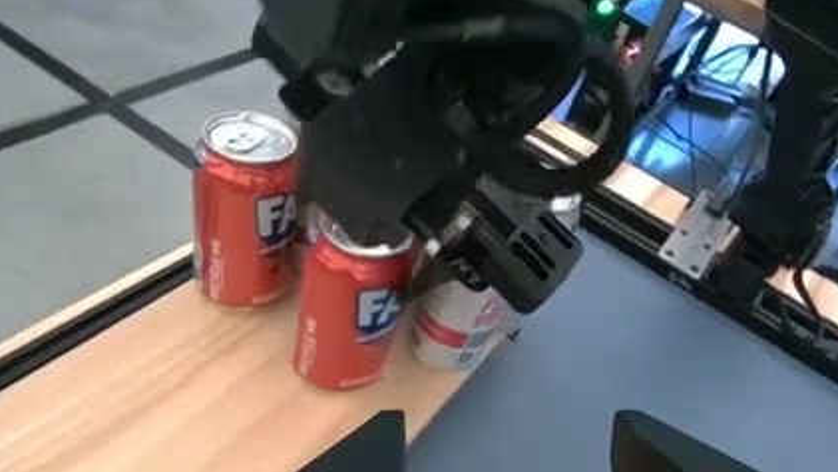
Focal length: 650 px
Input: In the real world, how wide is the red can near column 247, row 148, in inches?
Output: 2.5
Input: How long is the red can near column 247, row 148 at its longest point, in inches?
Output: 5.0
